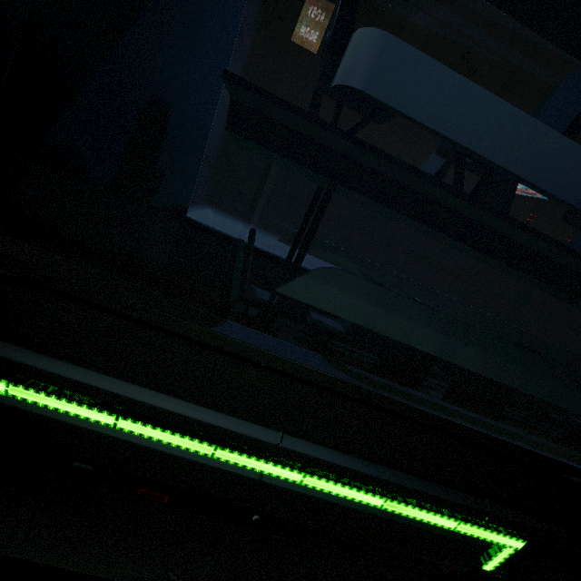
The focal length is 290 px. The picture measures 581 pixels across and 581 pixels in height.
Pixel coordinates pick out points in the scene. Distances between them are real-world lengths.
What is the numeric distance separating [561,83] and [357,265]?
2321 mm

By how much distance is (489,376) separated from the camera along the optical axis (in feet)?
5.50

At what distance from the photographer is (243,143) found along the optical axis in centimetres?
230

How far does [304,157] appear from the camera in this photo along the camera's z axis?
205cm

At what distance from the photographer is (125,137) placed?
1.85 meters

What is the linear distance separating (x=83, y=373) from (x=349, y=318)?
1305 mm

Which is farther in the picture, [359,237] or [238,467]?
[359,237]

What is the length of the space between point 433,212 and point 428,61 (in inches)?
43.4

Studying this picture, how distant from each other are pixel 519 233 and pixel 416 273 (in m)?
26.8

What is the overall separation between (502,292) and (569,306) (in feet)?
13.1

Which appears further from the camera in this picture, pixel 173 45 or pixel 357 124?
pixel 173 45

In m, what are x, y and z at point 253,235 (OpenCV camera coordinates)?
(-0.38, -0.57, 3.00)

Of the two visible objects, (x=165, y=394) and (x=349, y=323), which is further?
(x=349, y=323)

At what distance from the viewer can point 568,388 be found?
172 cm

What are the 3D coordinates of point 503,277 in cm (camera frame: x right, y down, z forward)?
(686, -42, 937)

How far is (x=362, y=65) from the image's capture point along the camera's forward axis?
1257 mm

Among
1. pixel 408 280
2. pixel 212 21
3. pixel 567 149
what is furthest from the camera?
pixel 408 280

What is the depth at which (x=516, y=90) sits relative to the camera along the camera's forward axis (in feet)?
104

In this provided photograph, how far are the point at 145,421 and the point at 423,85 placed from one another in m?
2.04

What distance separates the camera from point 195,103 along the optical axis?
8.76 feet

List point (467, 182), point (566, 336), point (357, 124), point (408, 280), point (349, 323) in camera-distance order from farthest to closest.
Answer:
point (566, 336) > point (467, 182) > point (408, 280) > point (349, 323) > point (357, 124)

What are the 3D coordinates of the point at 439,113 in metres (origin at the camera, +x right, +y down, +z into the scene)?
(0.67, -0.80, 1.31)

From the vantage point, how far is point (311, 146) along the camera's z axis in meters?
1.98
